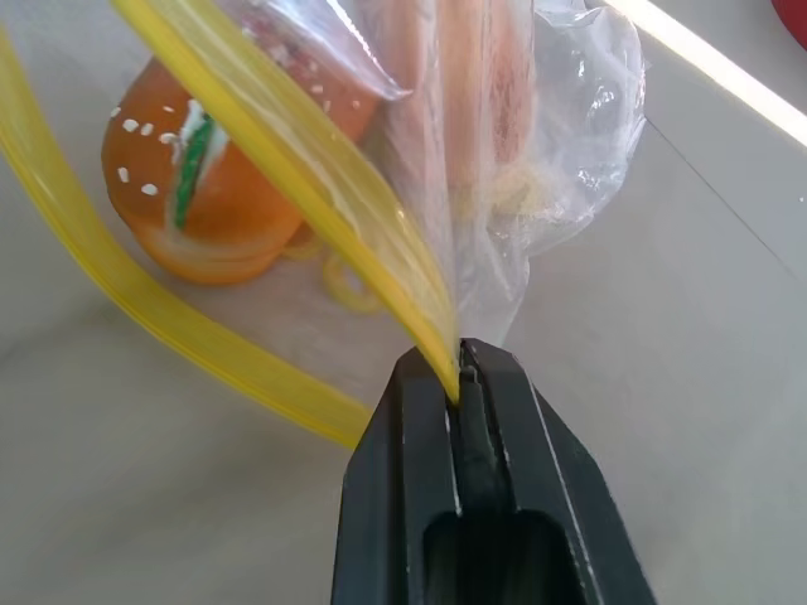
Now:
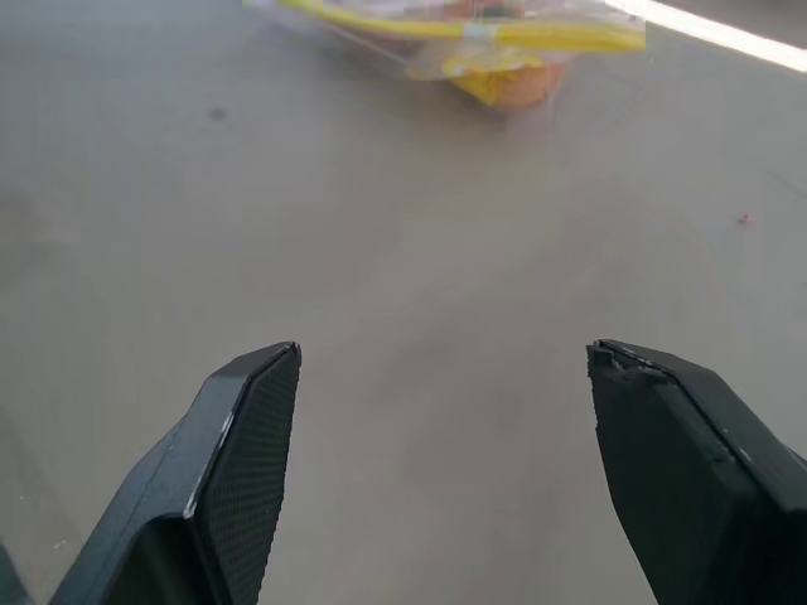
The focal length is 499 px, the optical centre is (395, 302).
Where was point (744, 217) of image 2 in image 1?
out of view
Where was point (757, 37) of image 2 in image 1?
out of view
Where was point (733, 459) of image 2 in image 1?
on the gripper
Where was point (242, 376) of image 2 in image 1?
on the gripper
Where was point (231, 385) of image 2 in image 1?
on the gripper
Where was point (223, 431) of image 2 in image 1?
on the gripper
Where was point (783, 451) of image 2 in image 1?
on the gripper
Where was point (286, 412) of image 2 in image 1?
on the gripper
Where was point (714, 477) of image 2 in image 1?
on the gripper
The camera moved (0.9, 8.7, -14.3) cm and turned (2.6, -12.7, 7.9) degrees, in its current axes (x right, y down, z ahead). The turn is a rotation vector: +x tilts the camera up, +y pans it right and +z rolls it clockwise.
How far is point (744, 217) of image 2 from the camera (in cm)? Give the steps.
In image 1: out of view, so can't triangulate
Depth by eye ≈ 26.1 cm
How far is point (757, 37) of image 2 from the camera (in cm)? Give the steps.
In image 1: out of view, so can't triangulate
Depth by eye ≈ 33.9 cm
